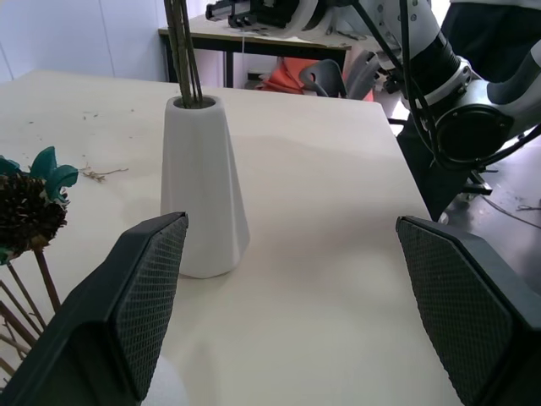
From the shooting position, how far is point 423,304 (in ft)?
0.287

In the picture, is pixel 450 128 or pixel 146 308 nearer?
pixel 146 308

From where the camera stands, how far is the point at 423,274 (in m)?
0.088

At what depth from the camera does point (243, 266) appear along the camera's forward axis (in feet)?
1.040

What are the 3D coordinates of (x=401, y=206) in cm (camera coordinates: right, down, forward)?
(16.1, 0.3, 40.8)

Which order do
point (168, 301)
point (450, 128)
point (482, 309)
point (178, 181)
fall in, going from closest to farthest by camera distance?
point (482, 309) → point (168, 301) → point (178, 181) → point (450, 128)

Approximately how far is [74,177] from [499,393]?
12.9 centimetres

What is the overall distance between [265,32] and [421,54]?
148 mm

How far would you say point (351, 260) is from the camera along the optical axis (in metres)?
0.332

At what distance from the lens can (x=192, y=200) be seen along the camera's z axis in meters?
0.253

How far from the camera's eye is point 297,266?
0.321 m

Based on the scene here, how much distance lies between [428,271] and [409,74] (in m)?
0.275

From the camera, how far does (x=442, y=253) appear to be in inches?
3.07

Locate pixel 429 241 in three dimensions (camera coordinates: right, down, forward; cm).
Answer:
(4.1, 0.9, 8.5)

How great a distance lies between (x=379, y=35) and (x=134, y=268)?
0.303 meters

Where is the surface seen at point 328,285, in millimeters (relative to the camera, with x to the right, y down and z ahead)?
(54, 73, 304)

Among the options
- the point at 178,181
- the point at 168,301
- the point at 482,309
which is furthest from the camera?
the point at 178,181

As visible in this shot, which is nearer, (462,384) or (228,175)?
(462,384)

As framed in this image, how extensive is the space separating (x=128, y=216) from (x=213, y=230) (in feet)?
0.490

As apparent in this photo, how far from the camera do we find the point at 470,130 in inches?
12.98

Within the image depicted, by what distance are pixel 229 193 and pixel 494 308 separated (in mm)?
215

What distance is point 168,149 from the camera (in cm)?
23.9

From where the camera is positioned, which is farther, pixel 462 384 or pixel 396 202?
pixel 396 202
